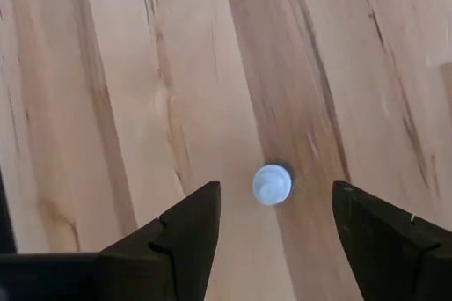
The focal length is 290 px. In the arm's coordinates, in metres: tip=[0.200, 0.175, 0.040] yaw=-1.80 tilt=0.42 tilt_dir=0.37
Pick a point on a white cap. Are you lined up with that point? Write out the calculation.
White cap: at (272, 183)
Spot straight below the gripper: (285, 184)
Error right in the picture ≈ -0.005 m
Error up in the picture ≈ 0.001 m
Picture right, in the arm's axes = (cos(yaw), sin(yaw)) = (cos(-1.80), sin(-1.80)) = (-0.227, -0.974)
Picture up, in the arm's axes = (-sin(yaw), cos(yaw)) = (0.974, -0.227)
Move = error right × picture right + error up × picture up = -0.005 × (-0.227, -0.974) + 0.001 × (0.974, -0.227) = (0.002, 0.005) m
New position = tip + move = (0.200, 0.175) + (0.002, 0.005) = (0.202, 0.180) m
Length of the move = √(0.002² + 0.005²) = 0.005 m
Lined up (within 0.02 m)? 0.005 < 0.02, so yes
